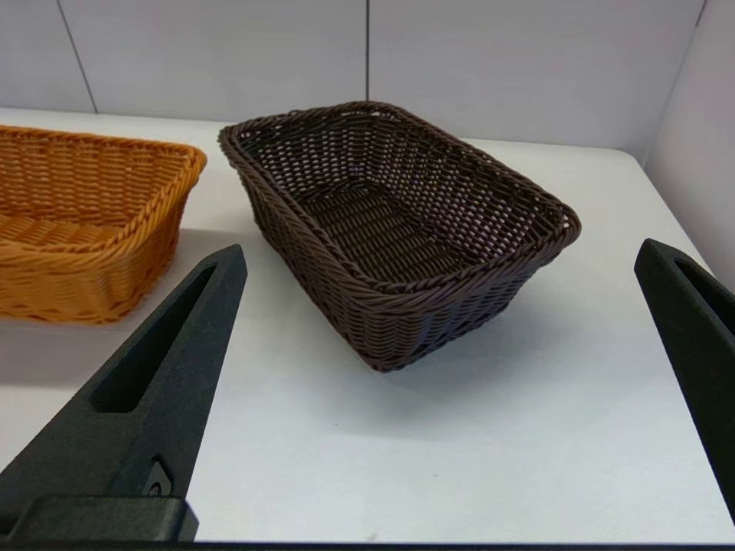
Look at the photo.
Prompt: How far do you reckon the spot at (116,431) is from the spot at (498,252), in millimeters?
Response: around 380 millimetres

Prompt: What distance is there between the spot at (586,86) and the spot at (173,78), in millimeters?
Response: around 561 millimetres

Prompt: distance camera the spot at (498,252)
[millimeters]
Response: around 420 millimetres

